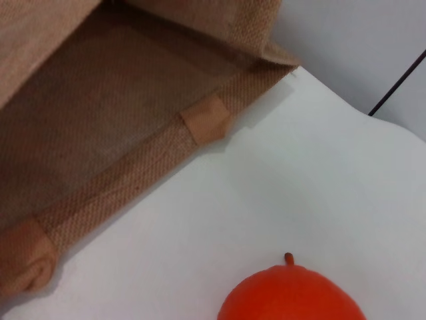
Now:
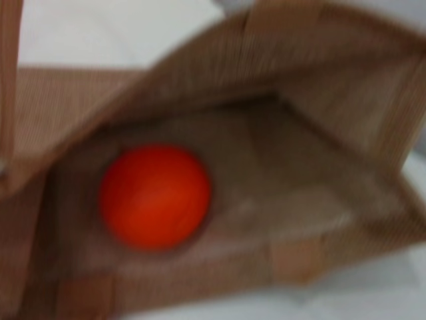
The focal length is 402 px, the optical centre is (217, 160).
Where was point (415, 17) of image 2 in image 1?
out of view
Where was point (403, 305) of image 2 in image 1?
[353, 252]
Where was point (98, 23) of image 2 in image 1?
out of view
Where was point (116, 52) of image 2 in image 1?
out of view
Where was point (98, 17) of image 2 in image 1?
out of view
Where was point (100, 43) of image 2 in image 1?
out of view
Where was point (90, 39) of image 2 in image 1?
out of view
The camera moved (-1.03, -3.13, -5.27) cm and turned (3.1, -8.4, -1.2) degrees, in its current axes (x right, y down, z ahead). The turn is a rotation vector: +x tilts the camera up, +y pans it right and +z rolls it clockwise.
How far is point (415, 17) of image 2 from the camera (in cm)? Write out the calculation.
Match in image 1: out of view, so can't triangulate
Estimated depth ≈ 35.4 cm
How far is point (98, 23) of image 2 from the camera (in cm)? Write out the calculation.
Match in image 1: out of view, so can't triangulate
Estimated depth ≈ 47.7 cm
